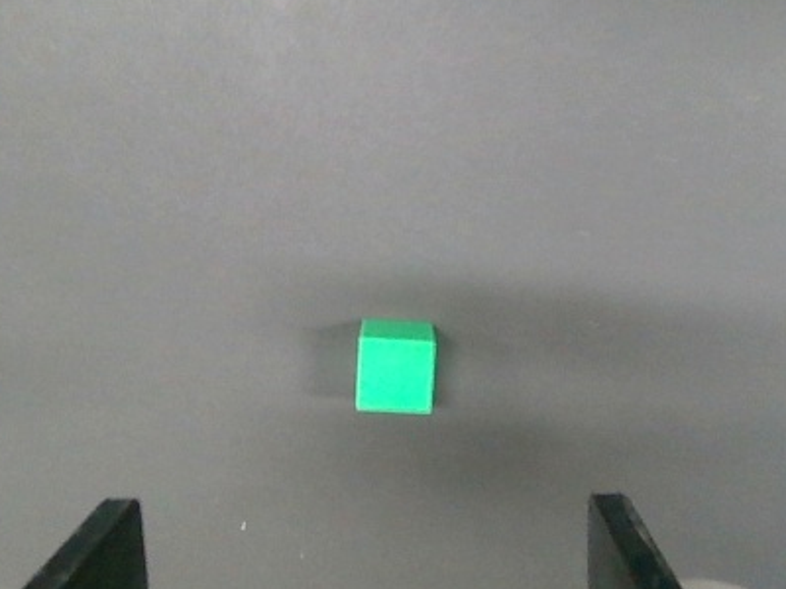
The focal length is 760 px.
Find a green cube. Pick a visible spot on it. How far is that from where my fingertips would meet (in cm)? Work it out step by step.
Where the fingertips would meet: pixel (369, 547), depth ≈ 16.4 cm
Green cube: pixel (395, 348), depth ≈ 34.8 cm
Ahead = object depth - fingertip depth = 34.8 - 16.4 = 18.4 cm
Right of the fingertips ≈ 0.1 cm
Down from the fingertips ≈ -2.2 cm
Total distance = √(ahead² + right² + down²) = √(18.4² + 0.1² + (-2.2)²) = 18.5 cm
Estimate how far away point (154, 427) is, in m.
0.386
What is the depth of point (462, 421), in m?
0.390
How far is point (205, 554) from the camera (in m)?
0.399
